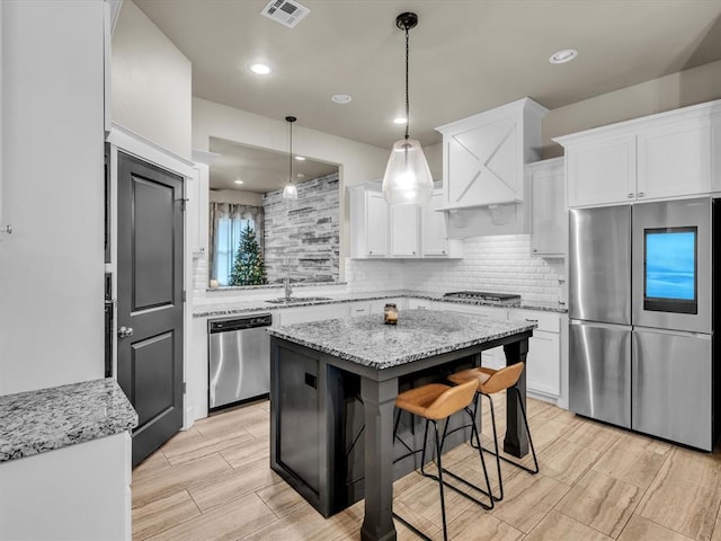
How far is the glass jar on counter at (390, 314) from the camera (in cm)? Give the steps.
Endpoints: (391, 302), (391, 325)
Physical span: about 15.1 cm
Span in the image = 325 - 302 = 23 px
Focal length: about 400 px
Depth = focal length * physical span / span in the image = 400 * 15.1 / 23 = 262.6 cm
